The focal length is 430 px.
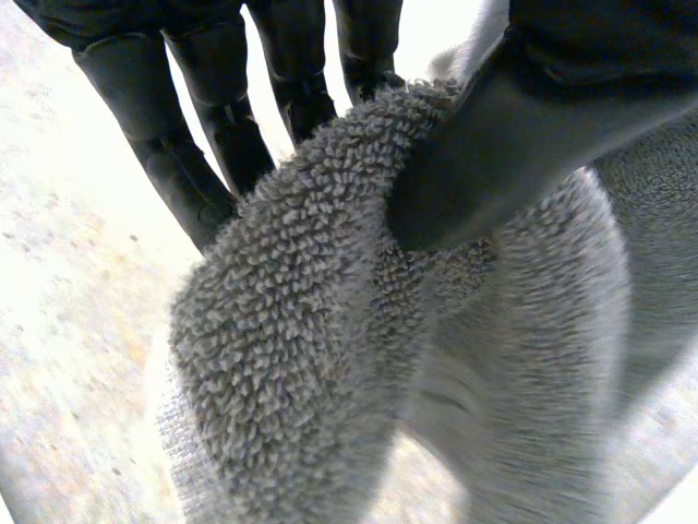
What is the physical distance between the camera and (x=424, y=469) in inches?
22.61

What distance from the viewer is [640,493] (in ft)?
1.917

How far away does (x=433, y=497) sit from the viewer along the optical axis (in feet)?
1.859

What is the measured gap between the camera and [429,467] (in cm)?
57.6
